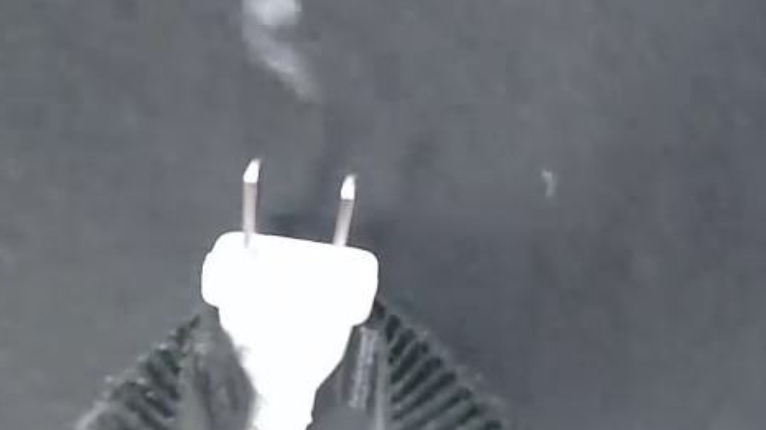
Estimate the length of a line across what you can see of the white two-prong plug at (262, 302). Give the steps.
True size ≈ 2.3 cm
Edge pixels: (202, 275), (348, 340)
Size in the image = √((348 - 202)² + (340 - 275)²) = 160 px
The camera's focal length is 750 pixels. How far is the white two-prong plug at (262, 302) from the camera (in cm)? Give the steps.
Depth = focal length · true size / size in the image = 750 · 2.3 / 160 = 10.8 cm
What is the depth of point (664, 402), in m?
0.14
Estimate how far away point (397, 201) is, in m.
0.12
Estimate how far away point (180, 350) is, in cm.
10.9
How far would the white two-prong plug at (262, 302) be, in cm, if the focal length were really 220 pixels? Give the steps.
Depth = focal length · true size / size in the image = 220 · 2.3 / 160 = 3.2 cm
